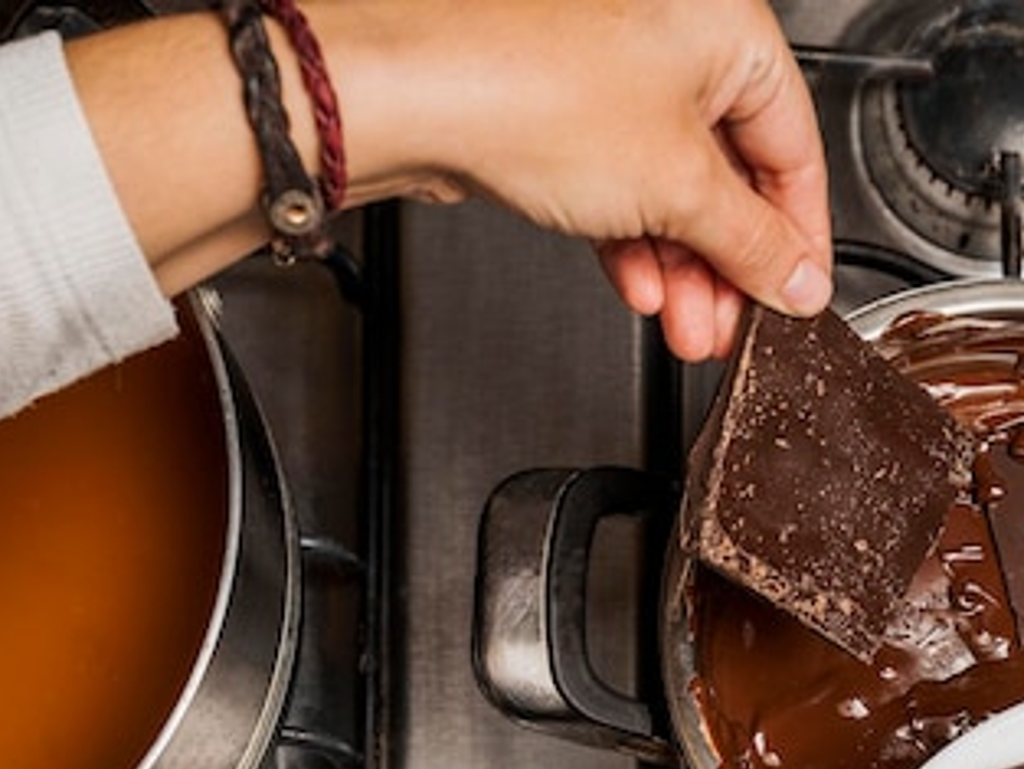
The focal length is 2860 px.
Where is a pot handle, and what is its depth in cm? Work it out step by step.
Location: (557, 603)
Edge pixels: (547, 469), (567, 737)
Span in the image = √((567 − 547)² + (737 − 469)²) = 269 px
Physical span ≈ 6.7 cm
Distance = focal length × physical span ÷ span in the image = 2860 × 6.7 ÷ 269 = 71.2 cm
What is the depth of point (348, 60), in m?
0.62
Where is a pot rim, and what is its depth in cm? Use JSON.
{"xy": [1002, 302], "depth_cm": 71.8}
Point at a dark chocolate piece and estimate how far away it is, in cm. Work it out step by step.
Location: (822, 476)
Edge pixels: (796, 319), (852, 652)
Span in the image = √((852 − 796)² + (652 − 319)²) = 338 px
Physical span ≈ 8.1 cm
Distance = focal length × physical span ÷ span in the image = 2860 × 8.1 ÷ 338 = 68.5 cm
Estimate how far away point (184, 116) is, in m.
0.61
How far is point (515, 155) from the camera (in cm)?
64.0
